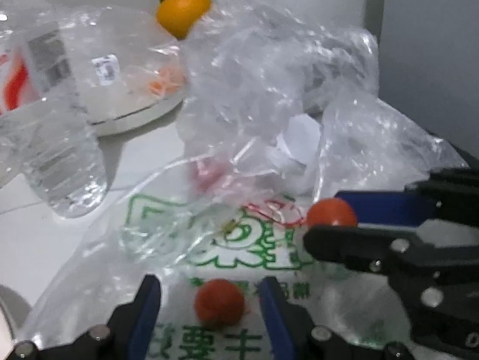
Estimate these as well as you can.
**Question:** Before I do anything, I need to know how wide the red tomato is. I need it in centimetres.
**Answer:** Maybe 2.7 centimetres.

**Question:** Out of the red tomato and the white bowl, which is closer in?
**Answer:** The red tomato is closer to the camera.

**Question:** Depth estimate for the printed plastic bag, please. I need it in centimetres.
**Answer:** Roughly 13.3 centimetres.

